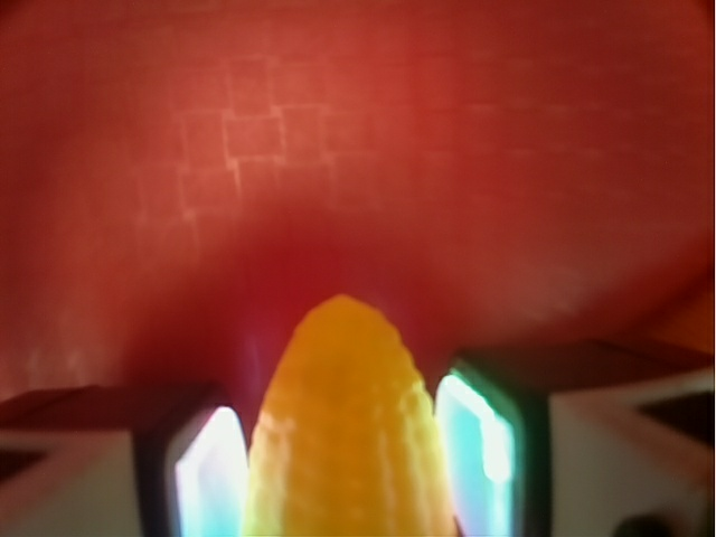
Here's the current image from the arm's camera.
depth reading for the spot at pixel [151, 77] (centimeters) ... 6.2
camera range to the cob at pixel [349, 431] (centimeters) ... 6.0
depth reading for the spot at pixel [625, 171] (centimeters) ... 7.5
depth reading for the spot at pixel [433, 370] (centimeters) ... 7.0
